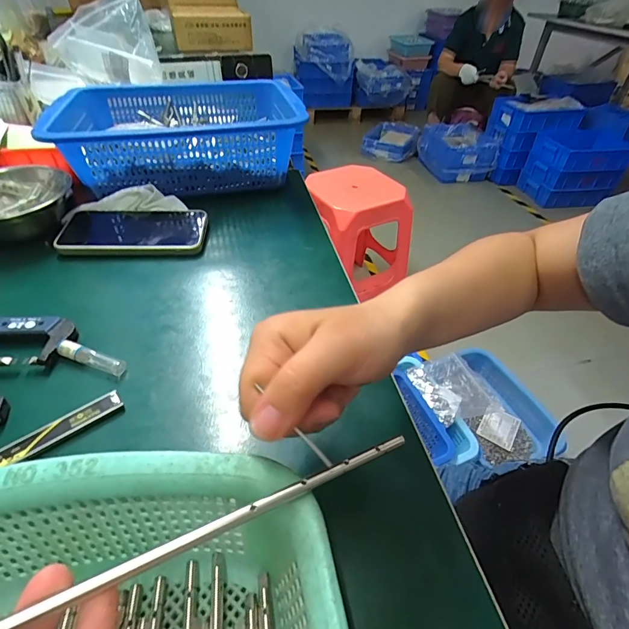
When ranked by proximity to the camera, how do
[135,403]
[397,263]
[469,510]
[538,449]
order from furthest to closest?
[397,263] → [538,449] → [469,510] → [135,403]

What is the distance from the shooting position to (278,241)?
44.6 cm

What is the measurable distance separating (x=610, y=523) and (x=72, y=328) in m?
0.442

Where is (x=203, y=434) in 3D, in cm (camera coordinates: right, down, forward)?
(-7.8, 8.3, 26.4)

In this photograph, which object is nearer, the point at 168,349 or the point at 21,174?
the point at 168,349

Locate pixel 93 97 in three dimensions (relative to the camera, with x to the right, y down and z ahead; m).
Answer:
(-0.332, -0.326, 0.570)

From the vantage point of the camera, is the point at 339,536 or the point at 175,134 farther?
the point at 175,134

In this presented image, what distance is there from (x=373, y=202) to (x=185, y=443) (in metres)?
1.117

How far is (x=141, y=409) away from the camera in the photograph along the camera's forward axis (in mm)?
280

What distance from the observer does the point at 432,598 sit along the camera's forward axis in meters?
0.200

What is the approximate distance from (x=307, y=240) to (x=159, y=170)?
206 mm

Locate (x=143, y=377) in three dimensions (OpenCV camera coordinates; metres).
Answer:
(-0.135, 0.050, 0.300)

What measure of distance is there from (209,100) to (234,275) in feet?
1.294

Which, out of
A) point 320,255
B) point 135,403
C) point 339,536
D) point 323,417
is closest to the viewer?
point 323,417

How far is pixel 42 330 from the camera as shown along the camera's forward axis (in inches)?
12.61

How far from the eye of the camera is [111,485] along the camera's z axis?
0.546 feet

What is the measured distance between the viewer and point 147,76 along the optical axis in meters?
0.649

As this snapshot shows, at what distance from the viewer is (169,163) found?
46.4cm

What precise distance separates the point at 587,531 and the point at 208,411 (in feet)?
0.966

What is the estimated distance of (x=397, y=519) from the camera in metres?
0.224

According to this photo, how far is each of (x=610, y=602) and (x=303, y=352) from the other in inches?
10.74

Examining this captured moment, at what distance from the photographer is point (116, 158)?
444 mm

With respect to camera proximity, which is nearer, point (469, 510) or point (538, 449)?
point (469, 510)
